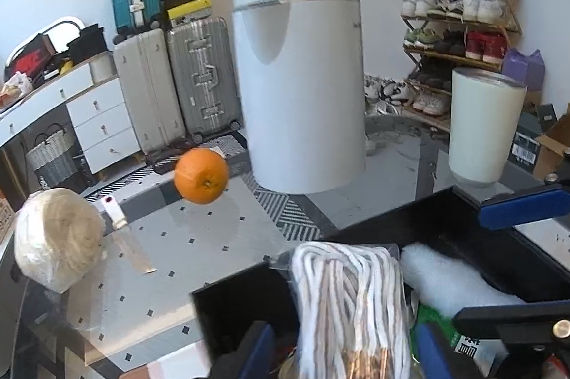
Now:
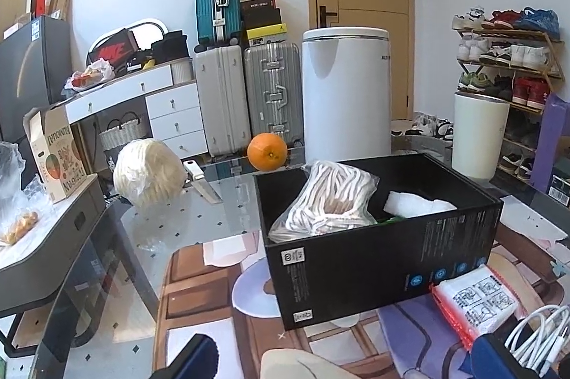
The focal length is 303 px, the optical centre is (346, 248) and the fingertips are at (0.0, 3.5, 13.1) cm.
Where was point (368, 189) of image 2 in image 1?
[399, 299]
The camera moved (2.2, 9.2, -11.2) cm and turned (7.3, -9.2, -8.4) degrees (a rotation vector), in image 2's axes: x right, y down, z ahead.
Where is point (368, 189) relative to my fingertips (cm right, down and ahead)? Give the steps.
Same point in image 1: (399, 299)
Lens distortion: small
Corrected for the turn = (399, 299) rotated by (-7.3, 9.2, 8.4) degrees = (442, 354)
Parallax in y = 354 − 189 = 165 px
Pixels from centre = 354 − 248 = 106 px
Depth = (focal length × move down − pixels from centre × move ahead) ÷ parallax = (303 × 9.2 − 106 × (-11.2)) ÷ 165 = (2787.6 − (-1187.2)) ÷ 165 = 3974.8 ÷ 165 = 24.1 cm
Right of the camera = (x − centre x) × depth ÷ focal length = (368 − 346) × 24.1 ÷ 303 = 1.7 cm
Down from the camera = (y − centre y) × depth ÷ focal length = (189 − 248) × 24.1 ÷ 303 = -4.7 cm
Offset = (right, down, depth) − fingertips = (1.7, -4.7, 24.1) − (0.0, 3.5, 13.1) = (1.7, -8.2, 11.0) cm
Between the fingers? no
